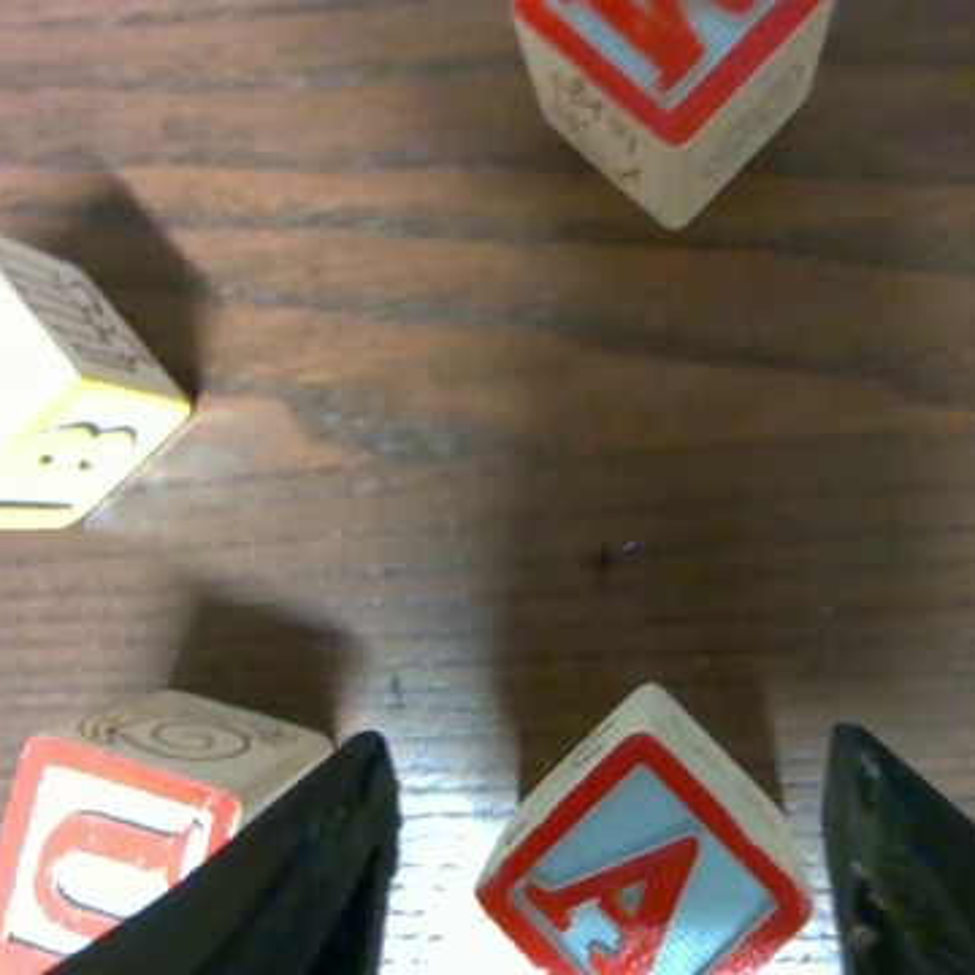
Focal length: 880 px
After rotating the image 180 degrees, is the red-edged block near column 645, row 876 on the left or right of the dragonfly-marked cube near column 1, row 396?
Left
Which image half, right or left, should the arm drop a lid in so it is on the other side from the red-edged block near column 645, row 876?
Left
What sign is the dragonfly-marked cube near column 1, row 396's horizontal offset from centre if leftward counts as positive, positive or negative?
Positive
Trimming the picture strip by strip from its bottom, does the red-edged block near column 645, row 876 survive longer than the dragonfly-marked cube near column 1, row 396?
No
